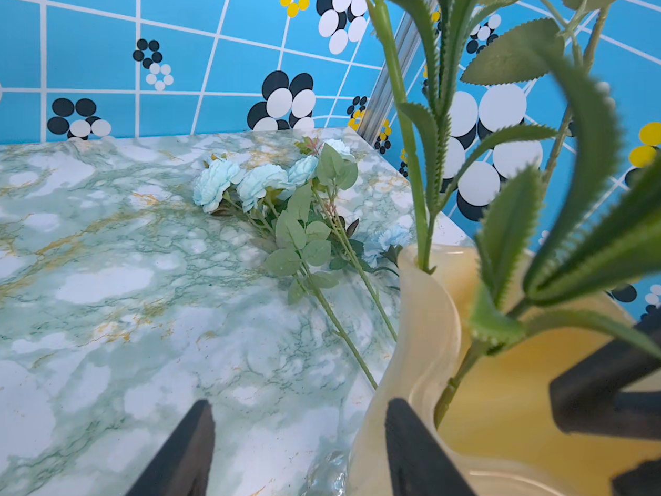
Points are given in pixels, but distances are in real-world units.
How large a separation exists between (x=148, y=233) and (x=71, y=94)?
0.211m

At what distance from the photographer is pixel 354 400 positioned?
0.362m

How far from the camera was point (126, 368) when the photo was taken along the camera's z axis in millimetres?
297

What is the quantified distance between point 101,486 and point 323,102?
65.0 centimetres

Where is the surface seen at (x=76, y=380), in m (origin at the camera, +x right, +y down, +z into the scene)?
(-0.208, 0.101, 0.276)

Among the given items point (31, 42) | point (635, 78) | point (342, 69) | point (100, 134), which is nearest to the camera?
point (31, 42)

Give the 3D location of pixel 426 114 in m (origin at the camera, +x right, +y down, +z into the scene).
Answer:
(0.038, -0.050, 0.143)

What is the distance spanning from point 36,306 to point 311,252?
0.918 feet

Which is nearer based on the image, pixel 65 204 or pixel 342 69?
pixel 65 204

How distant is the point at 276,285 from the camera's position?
16.57 inches

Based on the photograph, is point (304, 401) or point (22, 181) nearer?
point (304, 401)

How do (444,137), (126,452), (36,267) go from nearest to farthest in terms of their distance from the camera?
(444,137) → (126,452) → (36,267)

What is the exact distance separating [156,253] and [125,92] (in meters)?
0.241

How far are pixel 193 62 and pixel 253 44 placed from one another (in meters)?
0.100

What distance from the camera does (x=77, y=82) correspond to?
410 millimetres

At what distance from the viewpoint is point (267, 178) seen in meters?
0.450

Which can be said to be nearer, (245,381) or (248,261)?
(245,381)

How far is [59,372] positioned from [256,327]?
0.574 ft

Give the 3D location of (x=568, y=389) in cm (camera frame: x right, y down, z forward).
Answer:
(6.6, 3.7, 11.1)

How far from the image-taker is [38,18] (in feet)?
1.135

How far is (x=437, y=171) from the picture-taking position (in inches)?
5.78

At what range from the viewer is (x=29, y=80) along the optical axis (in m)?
0.376

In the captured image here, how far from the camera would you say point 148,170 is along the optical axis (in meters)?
0.467
